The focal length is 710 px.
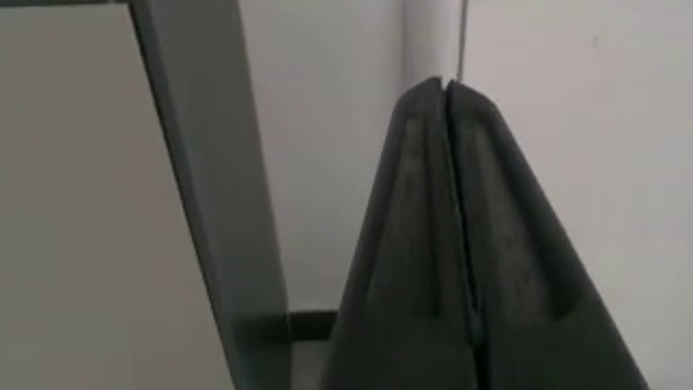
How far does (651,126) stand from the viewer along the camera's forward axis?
1.520 ft

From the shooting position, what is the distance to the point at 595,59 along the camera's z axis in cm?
42.5

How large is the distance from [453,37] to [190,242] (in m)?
0.250

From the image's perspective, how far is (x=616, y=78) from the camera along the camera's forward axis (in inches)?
17.15

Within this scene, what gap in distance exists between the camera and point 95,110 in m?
0.450

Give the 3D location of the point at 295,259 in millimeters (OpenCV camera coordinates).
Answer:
(-64, 82, 934)

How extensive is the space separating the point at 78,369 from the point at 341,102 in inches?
14.04

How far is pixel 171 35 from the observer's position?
0.444 metres

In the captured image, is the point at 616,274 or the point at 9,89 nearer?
the point at 9,89

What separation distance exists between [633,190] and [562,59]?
0.136 m

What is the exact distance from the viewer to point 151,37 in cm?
41.5

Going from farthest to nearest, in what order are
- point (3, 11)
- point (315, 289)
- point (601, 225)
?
point (315, 289)
point (601, 225)
point (3, 11)

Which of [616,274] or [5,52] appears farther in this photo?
[616,274]

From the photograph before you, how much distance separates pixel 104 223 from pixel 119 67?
136mm

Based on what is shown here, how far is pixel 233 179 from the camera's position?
635 millimetres

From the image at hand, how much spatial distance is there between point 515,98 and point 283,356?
585mm

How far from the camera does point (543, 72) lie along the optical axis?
43.0 cm

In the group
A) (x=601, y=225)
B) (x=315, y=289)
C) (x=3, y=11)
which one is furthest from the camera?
(x=315, y=289)

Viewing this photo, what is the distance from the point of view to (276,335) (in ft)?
2.863

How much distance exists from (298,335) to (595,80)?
0.687 meters

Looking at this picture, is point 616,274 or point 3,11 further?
point 616,274

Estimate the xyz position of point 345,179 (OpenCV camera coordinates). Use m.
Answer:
(0.000, -0.019, 0.838)

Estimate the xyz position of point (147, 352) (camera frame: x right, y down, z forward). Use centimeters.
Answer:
(-16.7, 13.2, 62.3)
